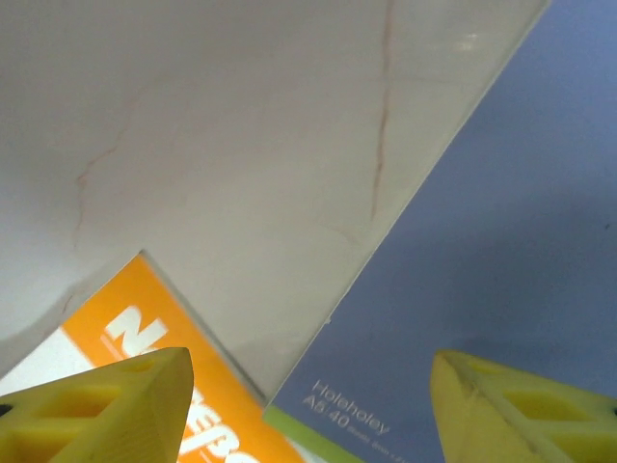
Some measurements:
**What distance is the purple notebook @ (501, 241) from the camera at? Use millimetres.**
Depth: 96 millimetres.

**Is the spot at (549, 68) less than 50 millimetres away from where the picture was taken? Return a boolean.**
False

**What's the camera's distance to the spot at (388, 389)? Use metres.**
The depth is 0.121 metres.

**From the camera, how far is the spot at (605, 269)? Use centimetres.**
9.1 centimetres or so.

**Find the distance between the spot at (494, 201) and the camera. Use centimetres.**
About 9.3 centimetres.

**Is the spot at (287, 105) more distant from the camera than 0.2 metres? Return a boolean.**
False

